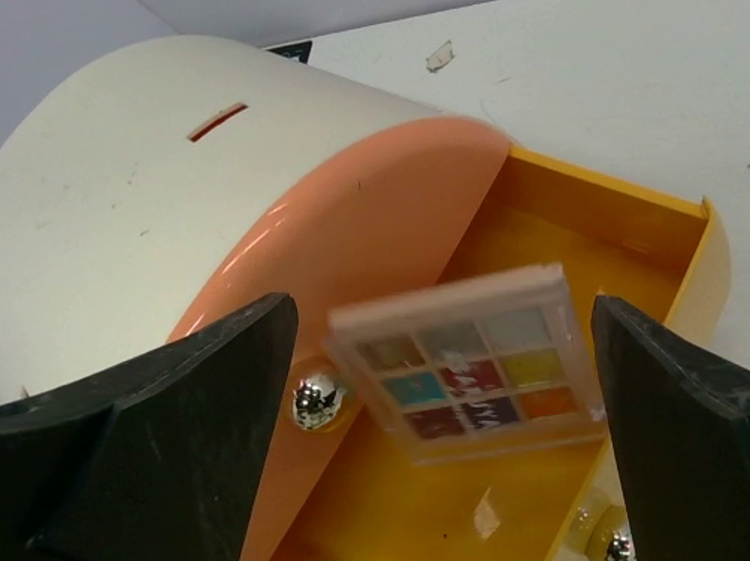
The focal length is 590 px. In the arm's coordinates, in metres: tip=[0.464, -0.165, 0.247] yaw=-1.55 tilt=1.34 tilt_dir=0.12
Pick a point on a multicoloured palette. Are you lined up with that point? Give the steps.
Multicoloured palette: at (474, 378)
Spot straight below the gripper: (501, 349)
Gap right in the image ≈ -0.013 m
Gap up in the image ≈ -0.006 m
Image right, in the arm's axes = (cos(yaw), sin(yaw)) = (cos(-1.55), sin(-1.55)) = (0.021, -1.000)
Image up, in the arm's axes = (-sin(yaw), cos(yaw)) = (1.000, 0.021)
Move = gap right × image right + gap up × image up = -0.013 × (0.021, -1.000) + (-0.006) × (1.000, 0.021) = (-0.006, 0.013) m
New position = tip + move = (0.464, -0.165) + (-0.006, 0.013) = (0.458, -0.152) m
Length of the move = √((-0.006)² + 0.013²) = 0.014 m
Lined up (within 0.02 m)? 0.014 < 0.02, so yes
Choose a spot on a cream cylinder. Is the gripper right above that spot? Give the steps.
Cream cylinder: at (175, 191)
Spot straight below the gripper: (501, 349)
Gap right in the image ≈ -0.081 m
Gap up in the image ≈ 0.041 m
Image right, in the arm's axes = (cos(yaw), sin(yaw)) = (cos(-1.55), sin(-1.55)) = (0.021, -1.000)
Image up, in the arm's axes = (-sin(yaw), cos(yaw)) = (1.000, 0.021)
Move = gap right × image right + gap up × image up = -0.081 × (0.021, -1.000) + 0.041 × (1.000, 0.021) = (0.039, 0.082) m
New position = tip + move = (0.464, -0.165) + (0.039, 0.082) = (0.503, -0.083) m
Length of the move = √(0.039² + 0.082²) = 0.091 m
Lined up (within 0.02 m)? 0.091 ≥ 0.02, so no
